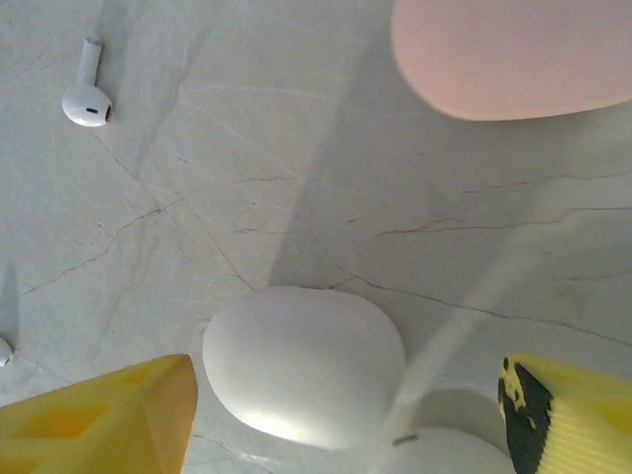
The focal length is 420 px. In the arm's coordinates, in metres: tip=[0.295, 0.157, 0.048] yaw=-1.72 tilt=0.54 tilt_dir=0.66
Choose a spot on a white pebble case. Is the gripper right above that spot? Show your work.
White pebble case: at (304, 364)
Going straight down, the gripper lands at: (384, 335)
Offset right in the picture ≈ -0.018 m
Offset up in the picture ≈ -0.007 m
Picture right, in the arm's axes = (cos(yaw), sin(yaw)) = (cos(-1.72), sin(-1.72)) = (-0.149, -0.989)
Picture up, in the arm's axes = (-sin(yaw), cos(yaw)) = (0.989, -0.149)
Move = offset right · picture right + offset up · picture up = -0.018 · (-0.149, -0.989) + (-0.007) · (0.989, -0.149) = (-0.004, 0.019) m
Target = tip + move = (0.295, 0.157) + (-0.004, 0.019) = (0.291, 0.176) m
Distance to move = √((-0.004)² + 0.019²) = 0.019 m
Lined up (within 0.02 m)? 0.019 < 0.02, so yes
